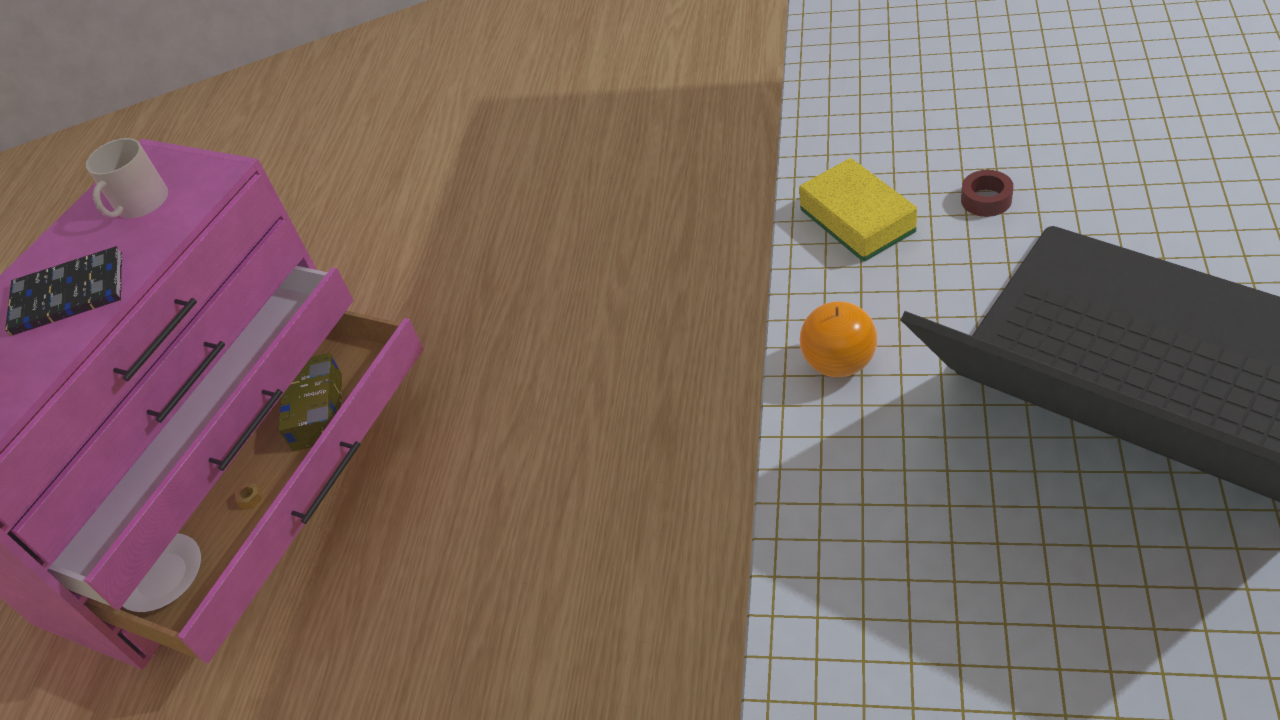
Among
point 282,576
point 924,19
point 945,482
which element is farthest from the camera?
point 282,576

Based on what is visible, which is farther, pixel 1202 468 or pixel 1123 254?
pixel 1123 254

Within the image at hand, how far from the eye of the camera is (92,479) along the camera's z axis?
5.591ft

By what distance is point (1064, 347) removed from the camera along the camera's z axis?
3.228 feet

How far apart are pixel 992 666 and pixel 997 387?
259mm

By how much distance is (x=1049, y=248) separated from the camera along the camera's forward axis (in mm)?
1063

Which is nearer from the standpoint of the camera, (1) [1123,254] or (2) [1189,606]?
(2) [1189,606]

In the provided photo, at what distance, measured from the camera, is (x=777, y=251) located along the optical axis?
113.7cm

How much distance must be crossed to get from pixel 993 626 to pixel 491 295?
1664mm

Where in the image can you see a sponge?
(858, 209)

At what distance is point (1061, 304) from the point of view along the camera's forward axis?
1.015 metres

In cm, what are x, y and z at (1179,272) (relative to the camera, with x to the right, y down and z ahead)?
(49.2, -8.0, 101.8)

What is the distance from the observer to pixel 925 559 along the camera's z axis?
88.5 centimetres

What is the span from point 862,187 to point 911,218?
61 mm

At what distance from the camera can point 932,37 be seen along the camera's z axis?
4.366 ft

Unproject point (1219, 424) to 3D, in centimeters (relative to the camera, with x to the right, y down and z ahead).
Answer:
(47.0, 5.2, 90.6)

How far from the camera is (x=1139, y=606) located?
0.831 metres

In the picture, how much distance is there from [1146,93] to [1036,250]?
28.5 centimetres
